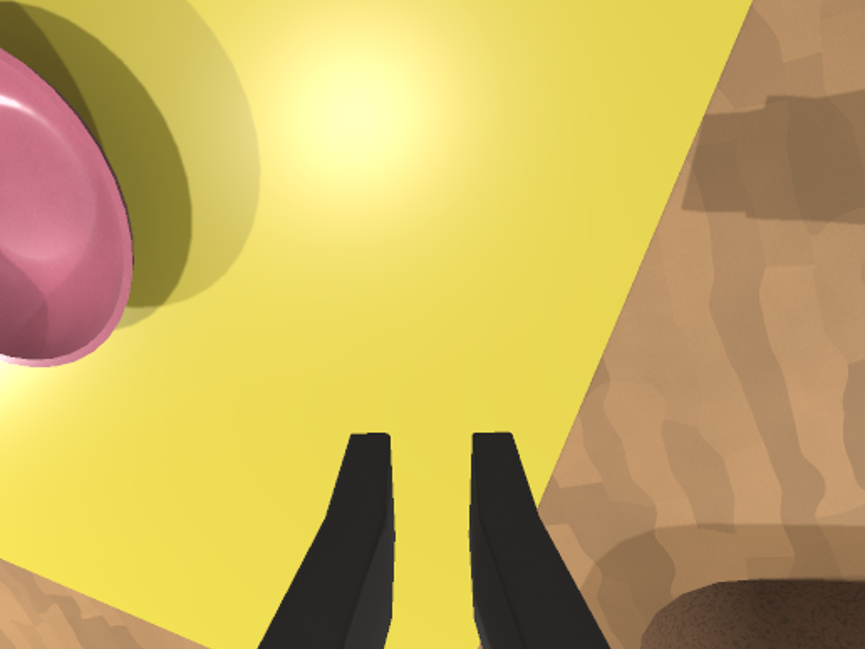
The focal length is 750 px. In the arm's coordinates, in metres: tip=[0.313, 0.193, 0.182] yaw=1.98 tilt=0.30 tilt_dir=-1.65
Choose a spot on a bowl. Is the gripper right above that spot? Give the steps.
Bowl: at (27, 215)
Going straight down, the gripper lands at: (535, 237)
Gap right in the picture ≈ -0.173 m
Gap up in the picture ≈ -0.006 m, after correcting for the viewing angle (in raw pixels, the point is above the landing spot)
Picture right, in the arm's axes = (cos(yaw), sin(yaw)) = (cos(1.98), sin(1.98)) = (-0.398, 0.917)
Picture up, in the arm's axes = (-sin(yaw), cos(yaw)) = (-0.917, -0.398)
Move = gap right * picture right + gap up * picture up = -0.173 * (-0.398, 0.917) + (-0.006) * (-0.917, -0.398) = (0.074, -0.156) m
Target = tip + move = (0.313, 0.193) + (0.074, -0.156) = (0.387, 0.037) m
Distance to move = sqrt(0.074^2 + (-0.156)^2) = 0.173 m
Lined up (within 0.02 m)? 0.173 >= 0.02, so no
